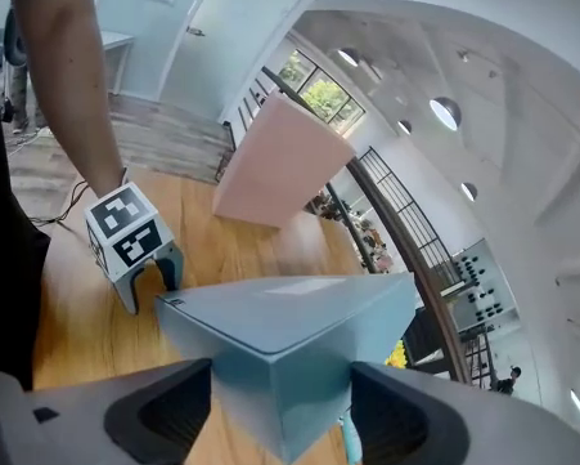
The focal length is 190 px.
camera to point column 449, row 159 distance pls
In centimetres, please. Answer in JSON. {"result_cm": 494}
Checking: how far is point column 225, row 120 from point column 449, row 159, in centimetres? Answer in JSON. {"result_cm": 617}
What's the depth of point column 428, row 349 in this frame, in centimetres? Answer in JSON. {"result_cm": 368}
I want the one farther from the camera, point column 446, row 162 or point column 111, row 308. Answer in JSON. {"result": "point column 446, row 162"}
